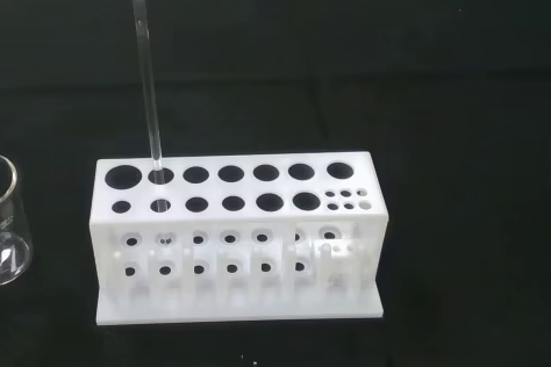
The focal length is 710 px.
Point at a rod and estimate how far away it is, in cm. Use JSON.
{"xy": [147, 86], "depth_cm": 53.7}
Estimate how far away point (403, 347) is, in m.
0.556
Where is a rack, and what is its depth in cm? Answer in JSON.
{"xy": [240, 235], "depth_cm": 55.4}
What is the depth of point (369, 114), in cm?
76.7
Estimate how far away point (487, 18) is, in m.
0.904
